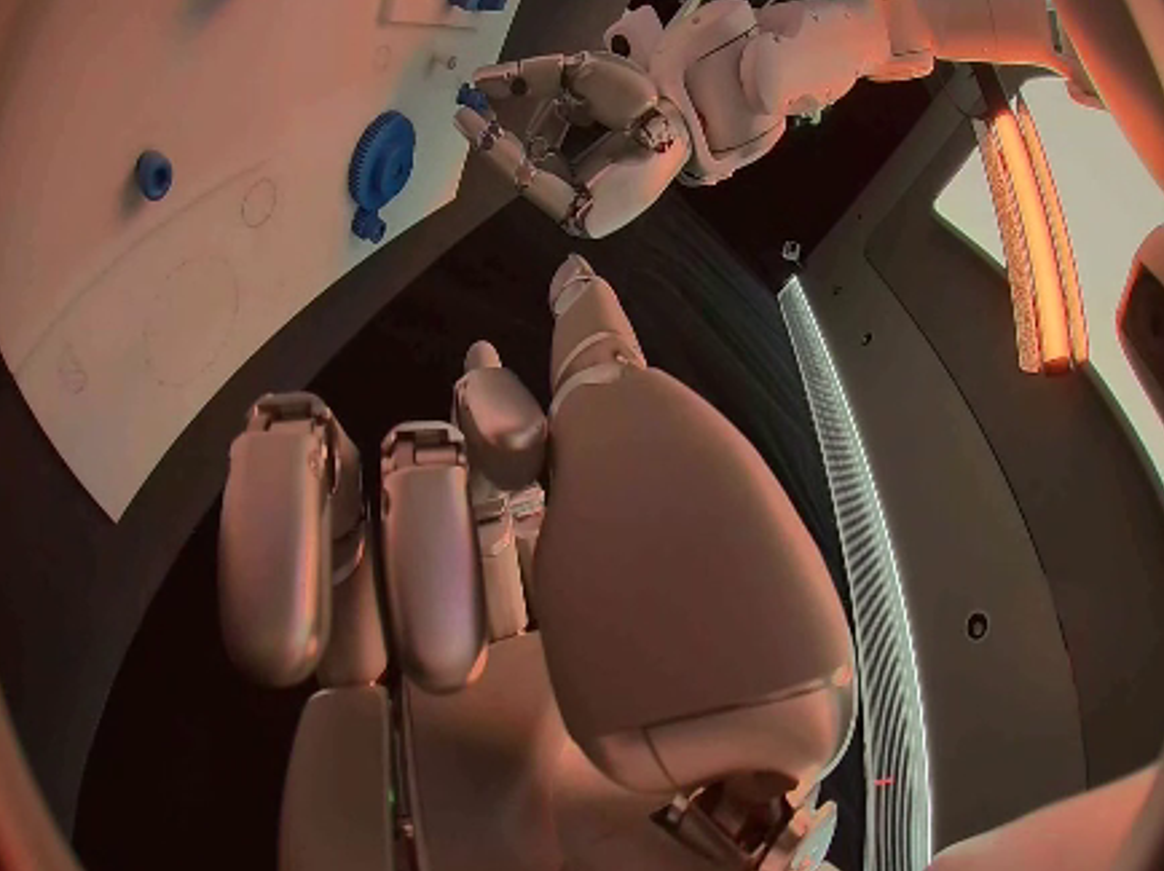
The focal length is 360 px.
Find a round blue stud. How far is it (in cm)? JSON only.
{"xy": [382, 162], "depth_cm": 20.2}
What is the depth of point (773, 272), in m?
2.747
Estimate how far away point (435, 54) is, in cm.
20.0
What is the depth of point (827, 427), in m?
2.027
